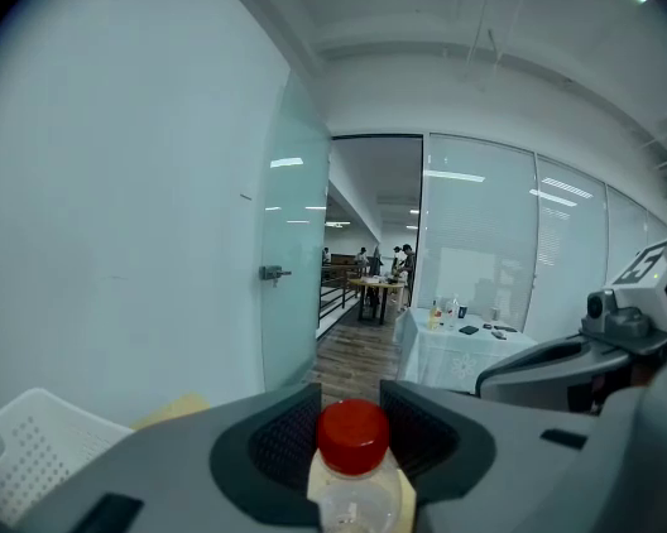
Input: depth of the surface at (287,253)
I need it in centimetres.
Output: Its depth is about 128.8 centimetres.
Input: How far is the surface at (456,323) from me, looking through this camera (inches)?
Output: Somewhere near 43.4 inches.
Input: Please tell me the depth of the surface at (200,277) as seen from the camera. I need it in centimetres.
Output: That's 76.7 centimetres.
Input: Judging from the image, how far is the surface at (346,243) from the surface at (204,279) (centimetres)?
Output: Straight line: 378.9 centimetres.
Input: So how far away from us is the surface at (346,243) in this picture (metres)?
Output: 4.419 metres, roughly.
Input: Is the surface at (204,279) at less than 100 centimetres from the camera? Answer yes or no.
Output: Yes
